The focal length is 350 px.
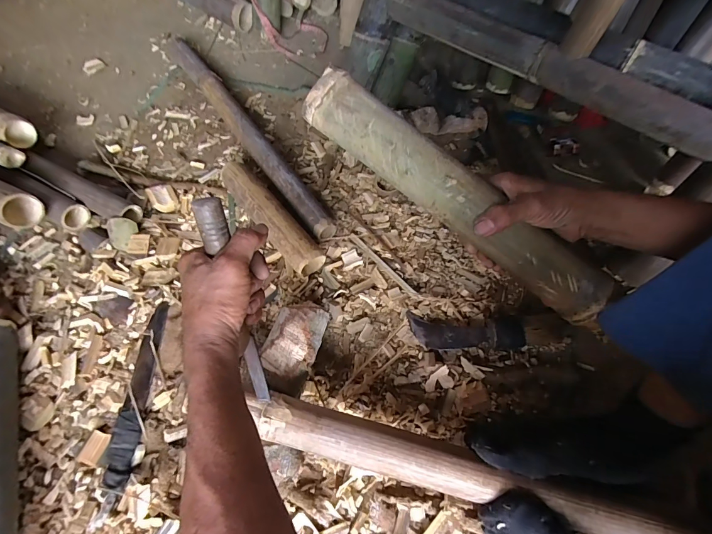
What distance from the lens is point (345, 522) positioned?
0.440 m

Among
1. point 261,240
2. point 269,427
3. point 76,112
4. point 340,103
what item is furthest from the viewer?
point 76,112

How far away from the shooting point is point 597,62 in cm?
54.9

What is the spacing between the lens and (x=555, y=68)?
1.815ft

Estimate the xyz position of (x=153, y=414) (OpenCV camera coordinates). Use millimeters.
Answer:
(-286, 209, 493)

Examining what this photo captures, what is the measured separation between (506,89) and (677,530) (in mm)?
842

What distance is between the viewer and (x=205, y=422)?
241mm

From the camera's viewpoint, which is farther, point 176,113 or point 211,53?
point 211,53

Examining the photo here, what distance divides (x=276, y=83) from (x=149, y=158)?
13.16 inches

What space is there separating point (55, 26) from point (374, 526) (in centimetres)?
130.5

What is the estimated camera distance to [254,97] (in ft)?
2.633

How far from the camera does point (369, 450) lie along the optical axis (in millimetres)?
410

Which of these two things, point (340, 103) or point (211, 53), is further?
point (211, 53)

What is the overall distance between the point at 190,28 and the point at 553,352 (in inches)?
44.74

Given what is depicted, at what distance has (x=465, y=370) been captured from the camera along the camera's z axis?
1.755ft

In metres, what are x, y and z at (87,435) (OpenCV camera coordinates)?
(-0.364, 0.229, 0.474)

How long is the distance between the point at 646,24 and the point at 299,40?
2.603ft

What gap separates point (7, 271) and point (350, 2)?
0.899 m

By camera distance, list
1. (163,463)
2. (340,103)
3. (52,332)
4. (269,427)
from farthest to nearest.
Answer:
1. (52,332)
2. (163,463)
3. (269,427)
4. (340,103)

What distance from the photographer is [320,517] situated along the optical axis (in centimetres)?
42.7

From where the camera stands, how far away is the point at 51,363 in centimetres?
51.5

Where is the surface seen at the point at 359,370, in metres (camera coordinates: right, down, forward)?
(0.006, 0.157, 0.532)

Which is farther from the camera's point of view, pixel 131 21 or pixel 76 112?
pixel 131 21
